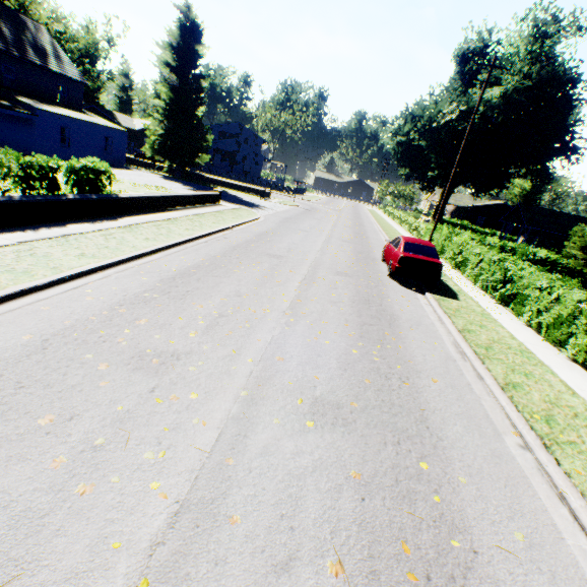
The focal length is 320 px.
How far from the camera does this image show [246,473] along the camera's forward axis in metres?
3.51

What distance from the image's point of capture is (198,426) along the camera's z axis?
396 cm

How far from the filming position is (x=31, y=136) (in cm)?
2410

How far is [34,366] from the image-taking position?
14.1ft

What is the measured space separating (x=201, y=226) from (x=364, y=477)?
12.3 m

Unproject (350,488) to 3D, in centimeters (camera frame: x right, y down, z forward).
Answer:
(63, 213, 362)

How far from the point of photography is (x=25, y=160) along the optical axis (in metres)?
9.35

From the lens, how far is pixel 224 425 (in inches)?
160

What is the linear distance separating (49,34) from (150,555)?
4642cm

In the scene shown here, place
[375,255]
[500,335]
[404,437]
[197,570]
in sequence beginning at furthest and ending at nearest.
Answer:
[375,255] > [500,335] > [404,437] > [197,570]

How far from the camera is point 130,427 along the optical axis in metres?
3.73

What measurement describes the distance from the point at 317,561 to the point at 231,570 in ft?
2.42

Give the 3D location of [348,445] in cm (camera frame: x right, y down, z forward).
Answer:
(71, 193, 421)

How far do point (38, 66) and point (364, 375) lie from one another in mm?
37492

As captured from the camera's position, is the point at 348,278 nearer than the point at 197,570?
No

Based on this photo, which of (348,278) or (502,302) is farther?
(502,302)

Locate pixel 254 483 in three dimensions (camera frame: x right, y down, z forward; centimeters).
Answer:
(-40, 196, 342)

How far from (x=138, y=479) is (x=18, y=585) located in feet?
3.23

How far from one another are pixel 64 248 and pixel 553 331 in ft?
44.2

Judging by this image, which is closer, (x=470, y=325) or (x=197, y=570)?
(x=197, y=570)

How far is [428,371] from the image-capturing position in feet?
21.5

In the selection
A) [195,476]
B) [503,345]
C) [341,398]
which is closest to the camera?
[195,476]

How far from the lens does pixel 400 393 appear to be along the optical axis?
5.59 meters
